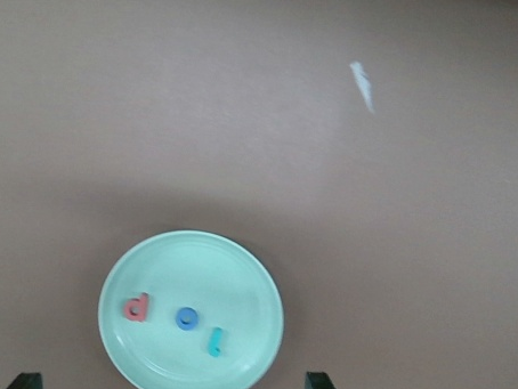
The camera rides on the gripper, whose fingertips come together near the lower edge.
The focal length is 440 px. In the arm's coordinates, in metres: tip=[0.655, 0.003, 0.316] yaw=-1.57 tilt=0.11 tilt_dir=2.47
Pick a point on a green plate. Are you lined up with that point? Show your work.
Green plate: pixel (176, 367)
Going straight down, the gripper lands at: (214, 220)
Offset right in the image ≈ -0.045 m
Offset up in the image ≈ -0.170 m
Image right, in the arm's axes = (cos(yaw), sin(yaw)) = (cos(-1.57), sin(-1.57)) = (0.001, -1.000)
Image up, in the arm's axes = (-sin(yaw), cos(yaw)) = (1.000, 0.001)
Move = offset right × image right + offset up × image up = -0.045 × (0.001, -1.000) + (-0.170) × (1.000, 0.001) = (-0.170, 0.045) m
New position = tip + move = (0.655, 0.003) + (-0.170, 0.045) = (0.485, 0.048) m
Length of the move = √((-0.170)² + 0.045²) = 0.176 m
Lined up (within 0.02 m)? 0.176 ≥ 0.02, so no
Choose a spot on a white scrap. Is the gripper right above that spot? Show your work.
White scrap: pixel (363, 87)
Going straight down, the gripper lands at: (214, 220)
Offset right in the image ≈ 0.155 m
Offset up in the image ≈ 0.139 m
Image right, in the arm's axes = (cos(yaw), sin(yaw)) = (cos(-1.57), sin(-1.57)) = (0.001, -1.000)
Image up, in the arm's axes = (-sin(yaw), cos(yaw)) = (1.000, 0.001)
Move = offset right × image right + offset up × image up = 0.155 × (0.001, -1.000) + 0.139 × (1.000, 0.001) = (0.139, -0.155) m
New position = tip + move = (0.655, 0.003) + (0.139, -0.155) = (0.794, -0.152) m
Length of the move = √(0.139² + (-0.155)²) = 0.208 m
Lined up (within 0.02 m)? 0.208 ≥ 0.02, so no
